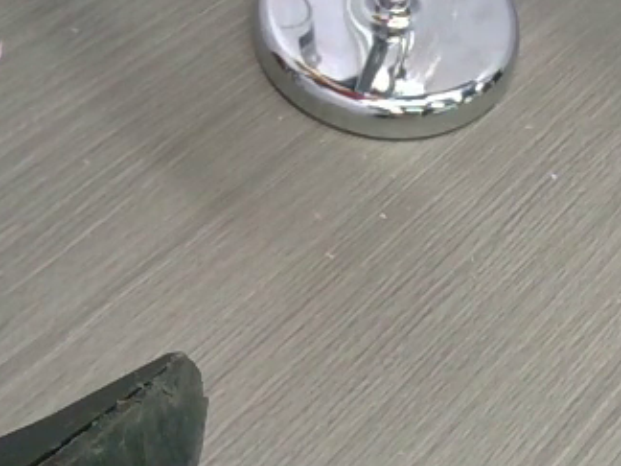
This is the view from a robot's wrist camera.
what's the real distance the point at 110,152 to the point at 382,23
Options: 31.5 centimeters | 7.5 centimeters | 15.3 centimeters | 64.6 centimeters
15.3 centimeters
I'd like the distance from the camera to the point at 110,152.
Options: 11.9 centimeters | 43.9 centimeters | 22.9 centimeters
43.9 centimeters
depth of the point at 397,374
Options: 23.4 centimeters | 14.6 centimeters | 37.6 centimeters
37.6 centimeters
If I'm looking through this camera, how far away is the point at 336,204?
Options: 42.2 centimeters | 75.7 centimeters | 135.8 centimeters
42.2 centimeters
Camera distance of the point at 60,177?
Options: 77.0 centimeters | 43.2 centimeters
43.2 centimeters
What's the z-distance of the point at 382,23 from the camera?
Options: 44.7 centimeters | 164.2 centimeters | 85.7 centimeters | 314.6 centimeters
44.7 centimeters
